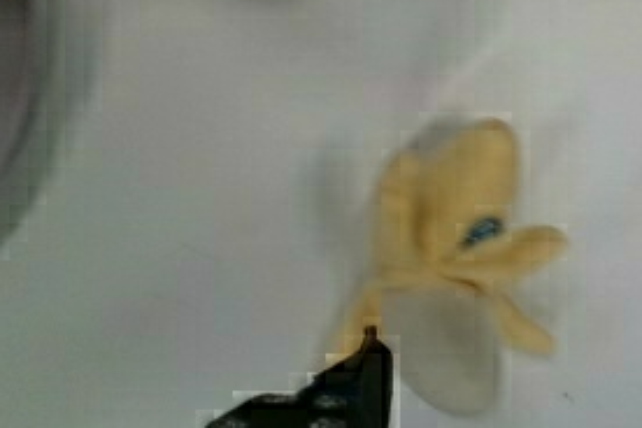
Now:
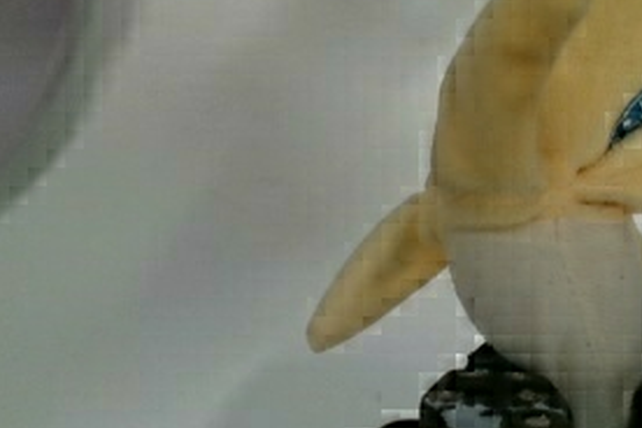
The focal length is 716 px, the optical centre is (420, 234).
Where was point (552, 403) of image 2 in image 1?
on the gripper
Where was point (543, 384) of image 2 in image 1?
on the gripper
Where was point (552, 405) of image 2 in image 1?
on the gripper
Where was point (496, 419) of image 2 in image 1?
on the gripper
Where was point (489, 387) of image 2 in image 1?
on the gripper
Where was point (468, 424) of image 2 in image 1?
on the gripper
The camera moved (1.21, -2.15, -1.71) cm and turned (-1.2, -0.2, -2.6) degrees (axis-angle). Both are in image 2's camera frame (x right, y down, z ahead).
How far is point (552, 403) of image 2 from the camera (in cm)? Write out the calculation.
Same point in image 1: it moves with the camera, so can't triangulate
Depth ≈ 12.5 cm
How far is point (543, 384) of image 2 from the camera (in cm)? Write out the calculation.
Same point in image 1: it moves with the camera, so can't triangulate
Depth ≈ 13.4 cm
